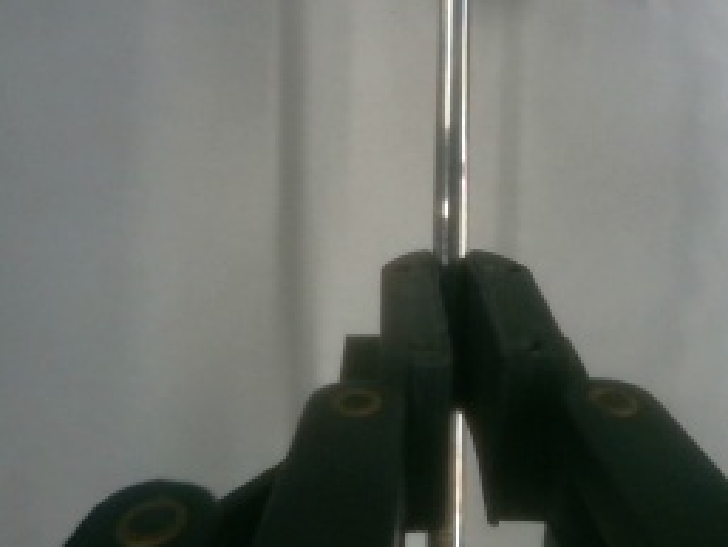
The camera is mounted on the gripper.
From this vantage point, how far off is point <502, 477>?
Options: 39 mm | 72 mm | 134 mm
72 mm

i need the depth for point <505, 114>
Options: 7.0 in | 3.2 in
7.0 in

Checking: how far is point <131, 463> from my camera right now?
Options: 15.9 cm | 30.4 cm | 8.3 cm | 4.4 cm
15.9 cm

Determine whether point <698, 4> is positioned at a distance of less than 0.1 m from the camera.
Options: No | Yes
No

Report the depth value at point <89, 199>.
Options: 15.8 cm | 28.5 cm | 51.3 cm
15.8 cm

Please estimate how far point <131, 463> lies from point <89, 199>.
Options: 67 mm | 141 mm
67 mm

